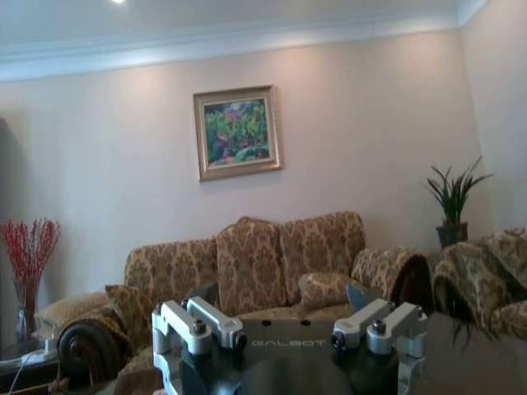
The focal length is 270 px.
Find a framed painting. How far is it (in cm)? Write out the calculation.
Position in the image: (236, 132)
Edges: (197, 137), (276, 128)
Size in the image = sqrt((276 - 197)^2 + (137 - 128)^2) = 80 px
Physical size ≈ 76.9 cm
Depth = focal length * physical size / size in the image = 270 * 76.9 / 80 = 259.5 cm
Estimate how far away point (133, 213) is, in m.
2.45
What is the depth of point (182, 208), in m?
2.49
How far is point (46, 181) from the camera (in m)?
2.42
